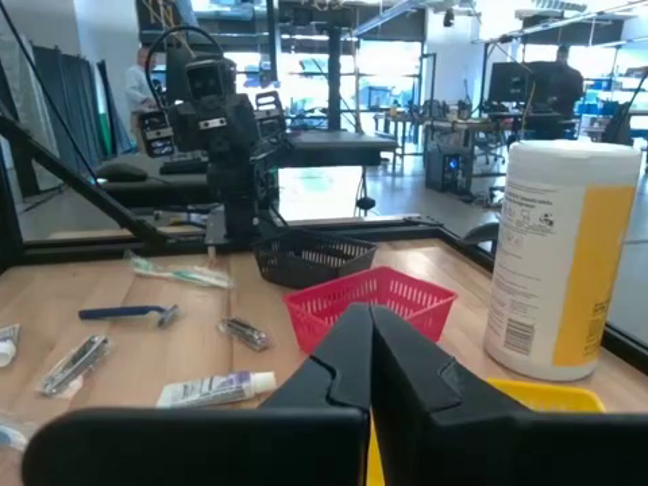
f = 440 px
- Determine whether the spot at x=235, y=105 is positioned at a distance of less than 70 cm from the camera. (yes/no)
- Yes
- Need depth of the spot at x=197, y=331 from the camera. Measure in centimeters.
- 49.2 cm
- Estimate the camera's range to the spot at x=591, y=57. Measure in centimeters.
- 465.9 cm
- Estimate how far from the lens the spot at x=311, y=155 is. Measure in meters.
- 1.123 m
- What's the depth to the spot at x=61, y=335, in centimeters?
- 48.3 cm
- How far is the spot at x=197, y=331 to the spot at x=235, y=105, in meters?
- 0.278 m
